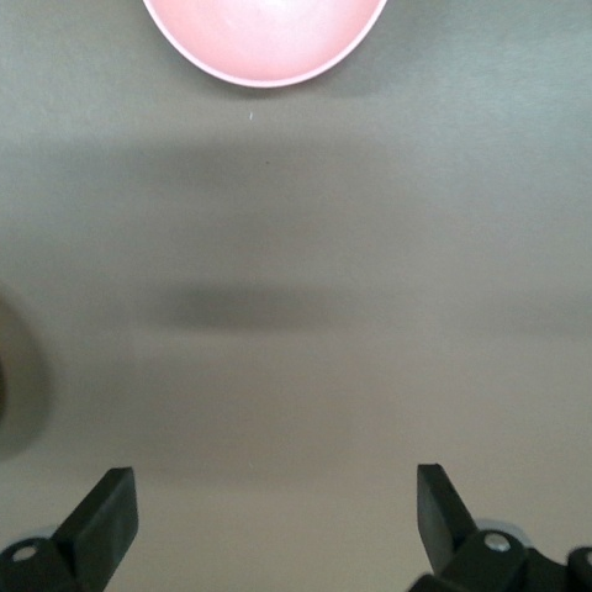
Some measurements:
Alignment to the pink plate near x=270, y=43, two components please: lateral and vertical. (Unit: centimetres)
left by 1.1 centimeters, then up by 19.4 centimeters
In the approach direction, what's the distance between the fingertips and the pink plate near x=270, y=43 in centimetres?
13.7 centimeters
